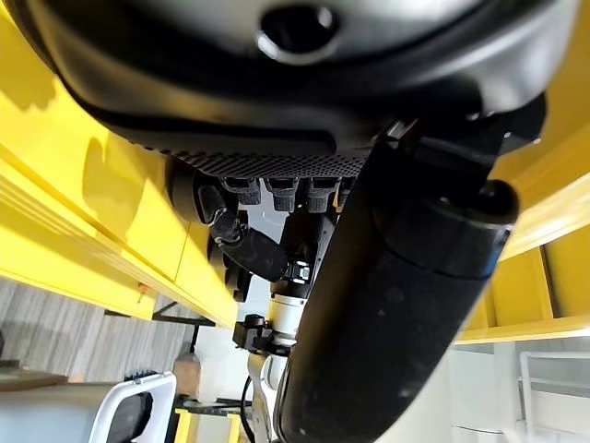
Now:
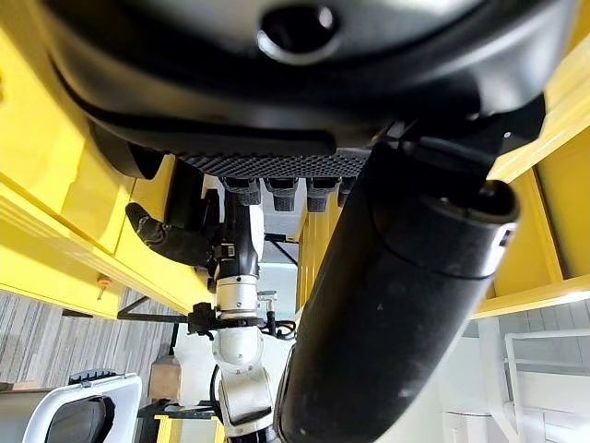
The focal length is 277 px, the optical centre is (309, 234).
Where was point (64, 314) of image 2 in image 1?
[105, 313]
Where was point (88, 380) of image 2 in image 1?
[138, 378]
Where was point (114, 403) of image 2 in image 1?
[153, 398]
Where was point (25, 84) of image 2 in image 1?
[134, 175]
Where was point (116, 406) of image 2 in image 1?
[154, 401]
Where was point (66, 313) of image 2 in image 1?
[107, 313]
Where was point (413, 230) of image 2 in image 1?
on the gripper
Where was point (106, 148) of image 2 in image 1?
[177, 205]
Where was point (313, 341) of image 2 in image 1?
on the gripper
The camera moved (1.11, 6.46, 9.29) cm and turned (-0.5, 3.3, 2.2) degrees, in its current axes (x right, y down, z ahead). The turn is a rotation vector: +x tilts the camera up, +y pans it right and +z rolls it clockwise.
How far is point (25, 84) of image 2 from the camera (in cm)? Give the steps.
In image 1: (134, 175)
Lens distortion: too large to triangulate
Estimated depth ≈ 23.3 cm
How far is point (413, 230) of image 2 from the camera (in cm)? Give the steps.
In image 1: it moves with the camera, so can't triangulate
Estimated depth ≈ 5.5 cm
